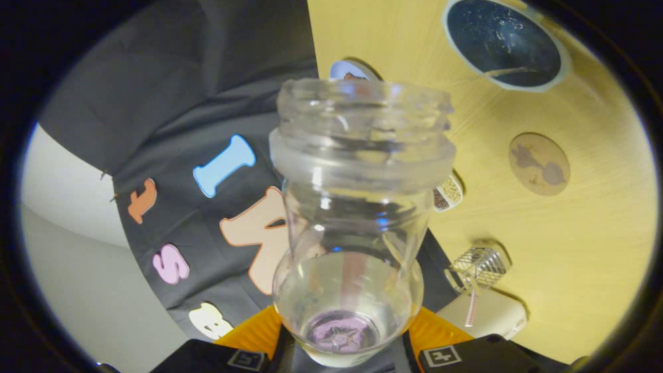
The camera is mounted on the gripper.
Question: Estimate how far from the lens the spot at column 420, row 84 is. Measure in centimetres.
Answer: ~25.2 centimetres

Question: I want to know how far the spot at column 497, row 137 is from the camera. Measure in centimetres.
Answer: ~19.1 centimetres

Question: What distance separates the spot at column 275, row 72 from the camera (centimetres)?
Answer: ~80.7 centimetres

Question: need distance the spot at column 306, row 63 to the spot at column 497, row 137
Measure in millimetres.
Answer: ~865 millimetres

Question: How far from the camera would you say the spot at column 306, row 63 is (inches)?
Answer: ~31.3 inches

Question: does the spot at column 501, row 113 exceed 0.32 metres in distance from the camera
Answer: no

